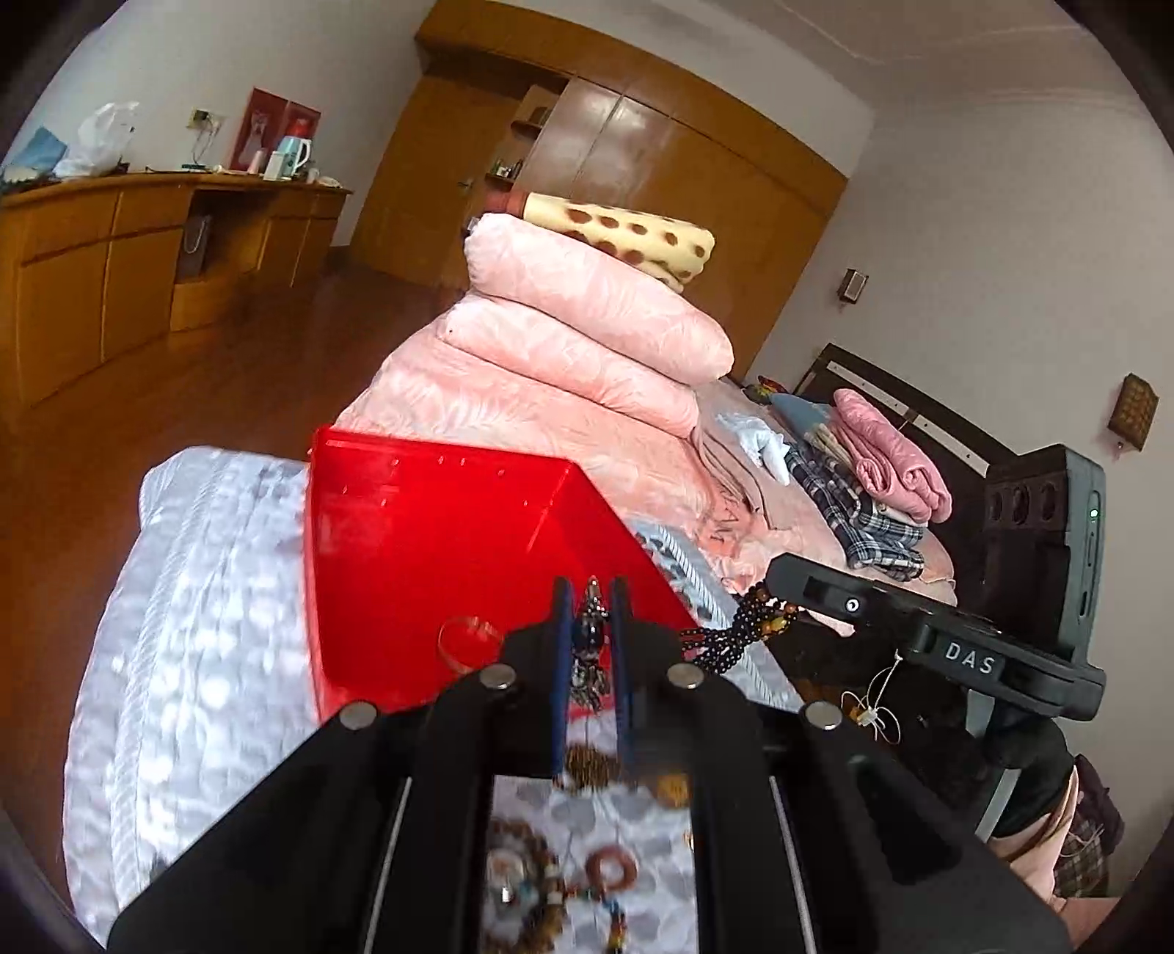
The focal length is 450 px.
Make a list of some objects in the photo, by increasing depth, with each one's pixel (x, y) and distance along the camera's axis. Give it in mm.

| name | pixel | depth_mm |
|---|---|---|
| red plastic box | [404, 539] | 342 |
| pink rolled blanket | [515, 337] | 904 |
| pink folded towel | [894, 470] | 965 |
| plaid clothing | [867, 537] | 1006 |
| white plastic bag | [765, 447] | 1192 |

